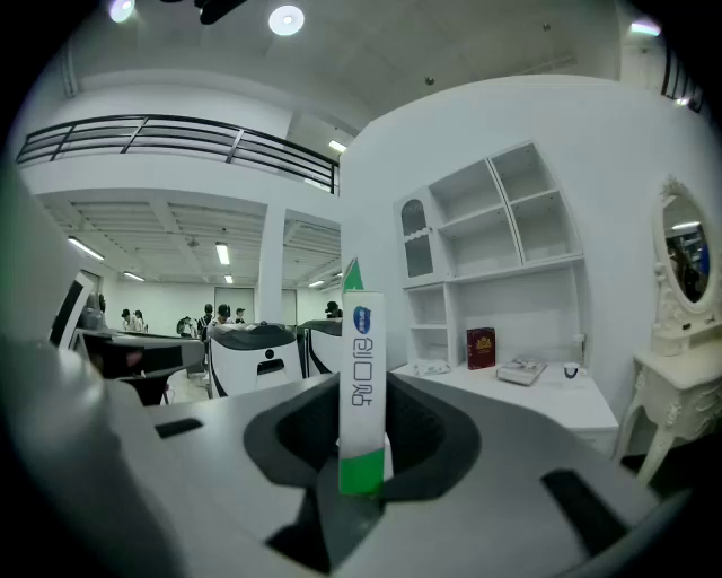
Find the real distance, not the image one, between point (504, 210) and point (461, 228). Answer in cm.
29.0 centimeters.
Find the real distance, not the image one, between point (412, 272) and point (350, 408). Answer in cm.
107.1 centimeters.
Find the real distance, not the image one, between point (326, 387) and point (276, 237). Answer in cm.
207.0 centimeters.
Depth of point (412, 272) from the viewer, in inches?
42.8 inches.
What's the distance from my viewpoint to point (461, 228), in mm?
939 millimeters.
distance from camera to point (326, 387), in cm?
8.1 centimeters.
